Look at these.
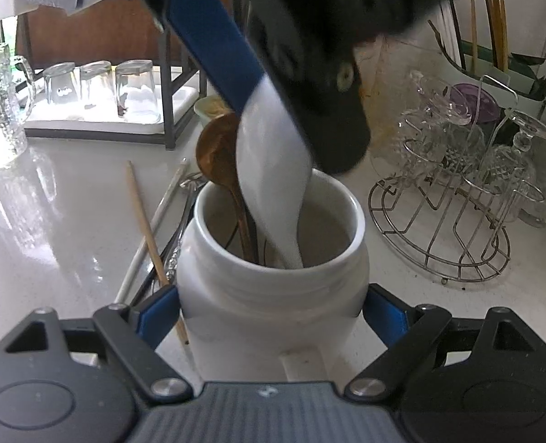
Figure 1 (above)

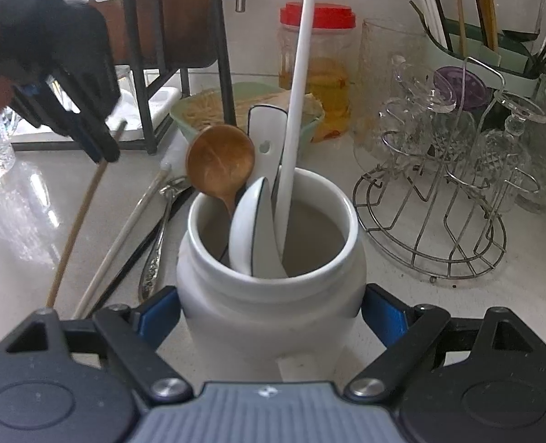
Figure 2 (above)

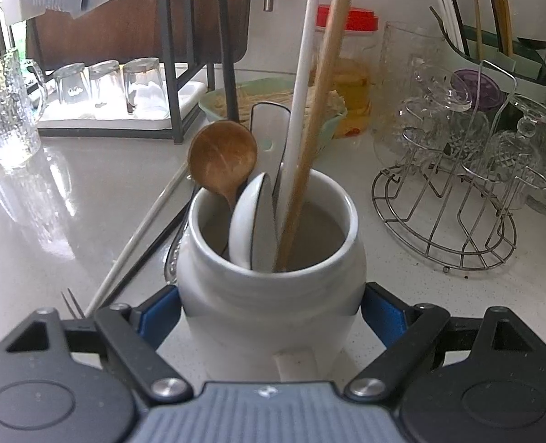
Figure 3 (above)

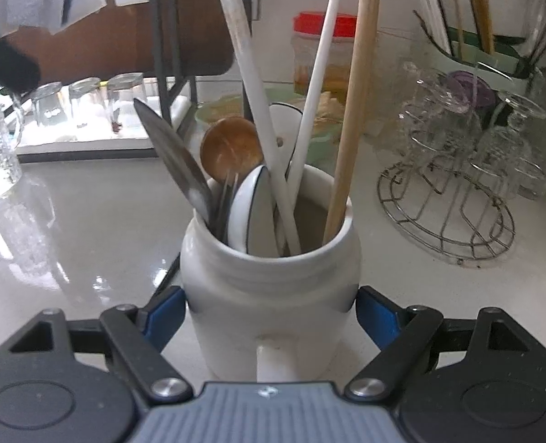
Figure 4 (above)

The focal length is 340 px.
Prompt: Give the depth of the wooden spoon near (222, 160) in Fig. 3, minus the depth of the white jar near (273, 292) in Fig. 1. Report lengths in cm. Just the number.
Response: 2.1

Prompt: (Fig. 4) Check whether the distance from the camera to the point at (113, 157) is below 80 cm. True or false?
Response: True

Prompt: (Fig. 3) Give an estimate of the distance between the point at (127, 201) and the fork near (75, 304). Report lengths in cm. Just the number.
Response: 12.8

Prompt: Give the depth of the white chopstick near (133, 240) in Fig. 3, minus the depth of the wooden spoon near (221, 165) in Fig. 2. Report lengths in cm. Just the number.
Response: 17.1

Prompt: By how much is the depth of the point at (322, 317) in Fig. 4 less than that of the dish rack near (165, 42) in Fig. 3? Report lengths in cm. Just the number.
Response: 20.3

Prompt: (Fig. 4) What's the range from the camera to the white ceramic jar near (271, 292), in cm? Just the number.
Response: 10.6

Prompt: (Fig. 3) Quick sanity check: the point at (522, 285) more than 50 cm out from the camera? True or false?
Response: False

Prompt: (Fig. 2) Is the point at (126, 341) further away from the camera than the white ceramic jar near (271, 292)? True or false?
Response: False

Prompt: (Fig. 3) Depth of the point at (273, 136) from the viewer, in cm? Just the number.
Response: 12.9

